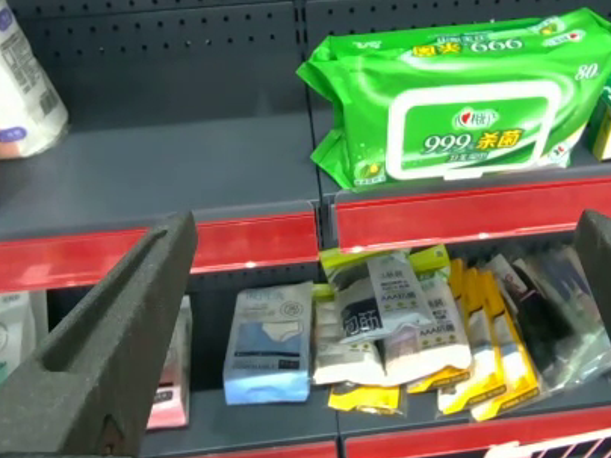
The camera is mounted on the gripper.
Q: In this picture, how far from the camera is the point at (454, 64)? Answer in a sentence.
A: From where the picture was taken, the point at (454, 64) is about 12.3 inches away.
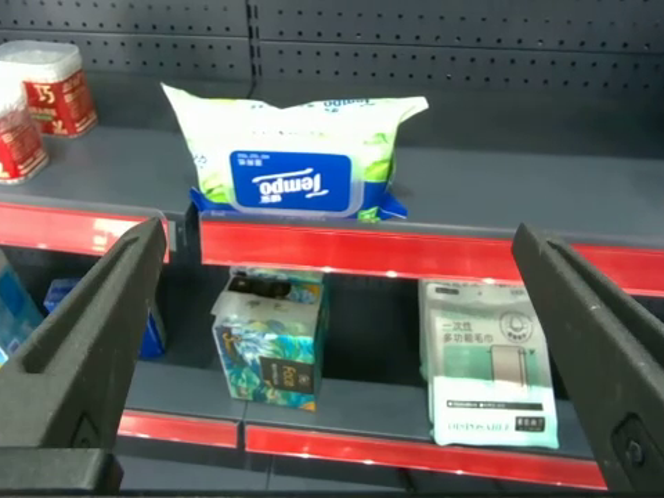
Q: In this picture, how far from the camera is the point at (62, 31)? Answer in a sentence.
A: From where the picture was taken, the point at (62, 31) is about 23.4 inches away.
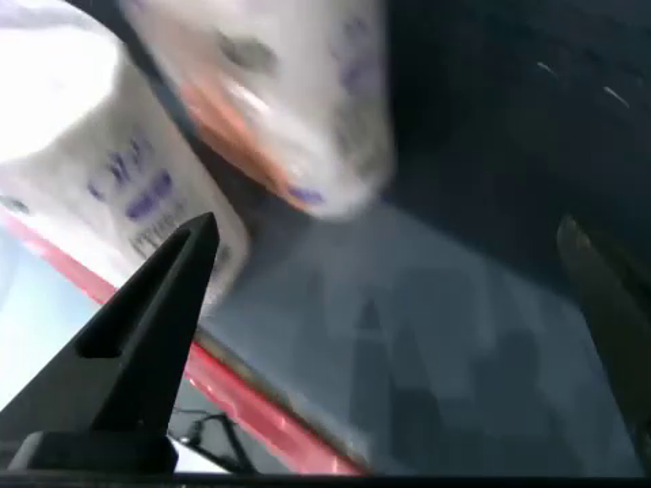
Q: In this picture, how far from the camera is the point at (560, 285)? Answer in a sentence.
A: From where the picture was taken, the point at (560, 285) is about 10.1 inches away.
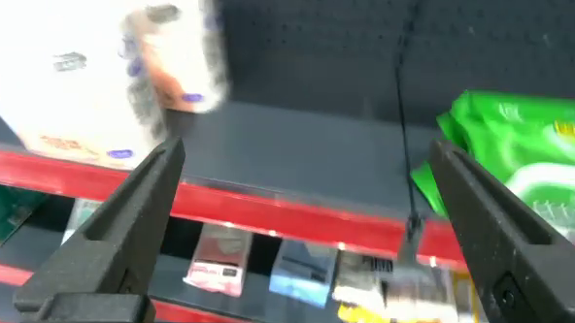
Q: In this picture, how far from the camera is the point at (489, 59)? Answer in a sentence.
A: From where the picture was taken, the point at (489, 59) is about 18.7 inches away.
